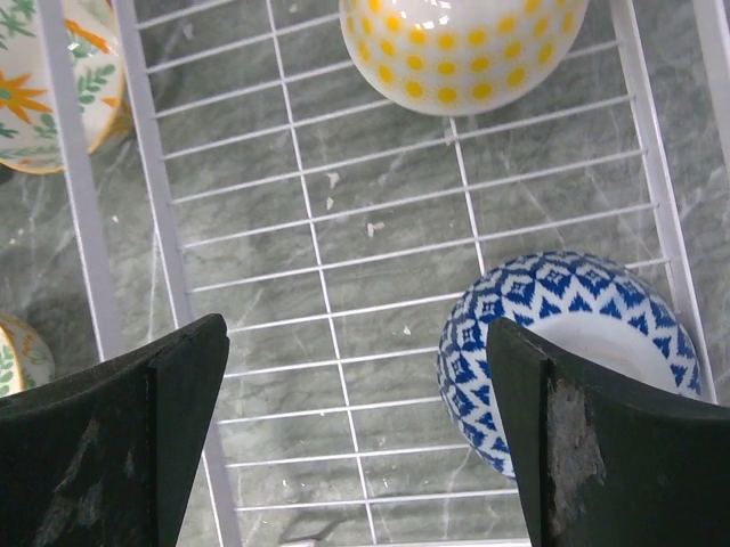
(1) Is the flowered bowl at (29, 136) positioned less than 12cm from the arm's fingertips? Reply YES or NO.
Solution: NO
